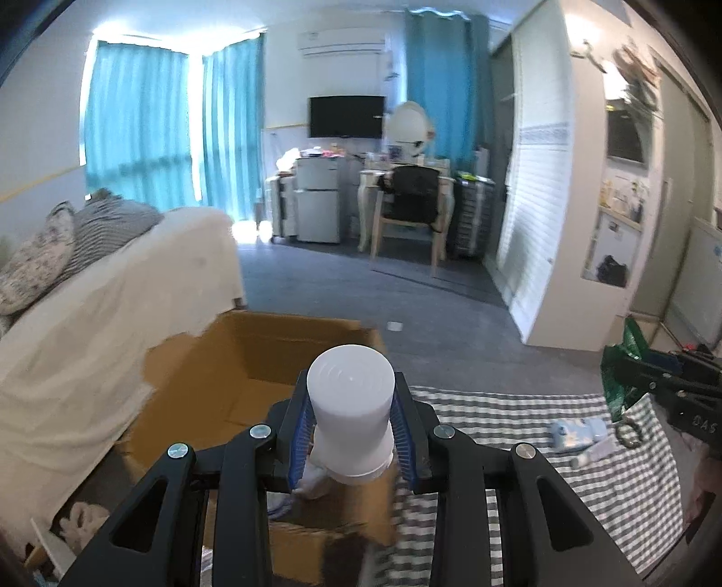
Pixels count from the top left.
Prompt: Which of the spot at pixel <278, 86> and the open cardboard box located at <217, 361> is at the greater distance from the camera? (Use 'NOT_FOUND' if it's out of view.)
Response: The spot at pixel <278, 86> is further.

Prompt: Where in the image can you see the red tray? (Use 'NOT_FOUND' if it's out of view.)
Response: NOT_FOUND

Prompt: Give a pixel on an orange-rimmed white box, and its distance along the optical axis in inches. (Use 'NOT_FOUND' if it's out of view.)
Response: NOT_FOUND

